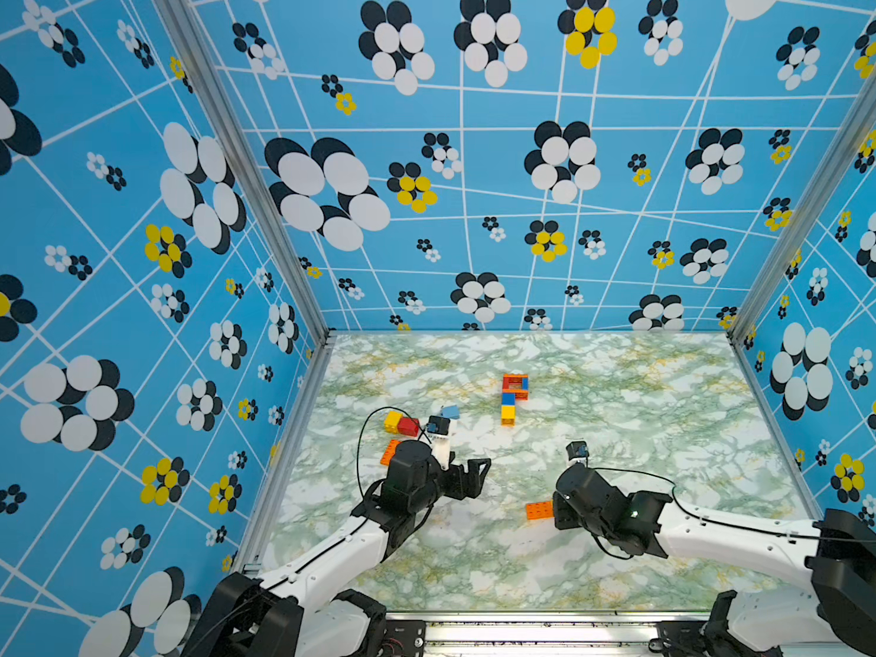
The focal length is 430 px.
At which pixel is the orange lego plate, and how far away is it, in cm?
(516, 384), 110.4 cm
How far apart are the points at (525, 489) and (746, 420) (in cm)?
56.0
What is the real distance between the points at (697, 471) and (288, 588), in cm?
82.2
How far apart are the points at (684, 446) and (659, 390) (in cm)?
16.2
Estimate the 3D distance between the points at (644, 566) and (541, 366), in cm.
52.9
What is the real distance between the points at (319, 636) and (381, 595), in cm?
27.9
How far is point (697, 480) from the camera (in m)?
0.946
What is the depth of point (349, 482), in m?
0.944
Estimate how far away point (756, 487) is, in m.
0.943
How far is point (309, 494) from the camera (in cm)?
93.7
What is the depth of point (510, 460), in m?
0.980
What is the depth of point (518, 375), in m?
1.103
